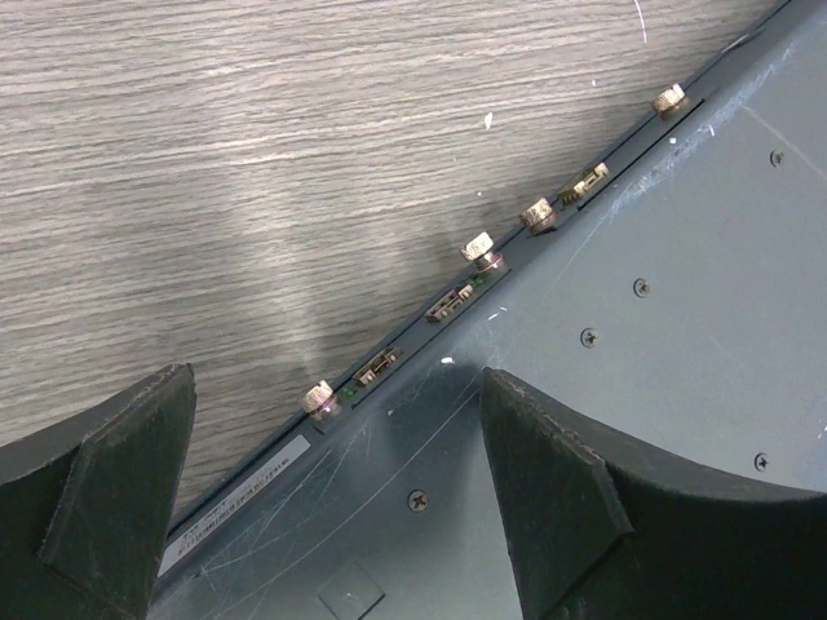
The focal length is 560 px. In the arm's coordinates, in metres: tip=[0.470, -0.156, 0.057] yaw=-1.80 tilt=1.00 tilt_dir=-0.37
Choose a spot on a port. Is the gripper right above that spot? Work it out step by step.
Port: at (374, 368)
Going straight down, the gripper lands at: (327, 380)
Offset right in the picture ≈ 0.010 m
Offset up in the picture ≈ 0.003 m
Picture right, in the arm's axes = (cos(yaw), sin(yaw)) = (cos(-1.80), sin(-1.80)) = (-0.227, -0.974)
Picture up, in the arm's axes = (-sin(yaw), cos(yaw)) = (0.974, -0.227)
Move = offset right × picture right + offset up × picture up = 0.010 × (-0.227, -0.974) + 0.003 × (0.974, -0.227) = (0.001, -0.010) m
New position = tip + move = (0.470, -0.156) + (0.001, -0.010) = (0.471, -0.166) m
Length of the move = √(0.001² + (-0.010)²) = 0.010 m
Lined up (within 0.02 m)? 0.010 < 0.02, so yes
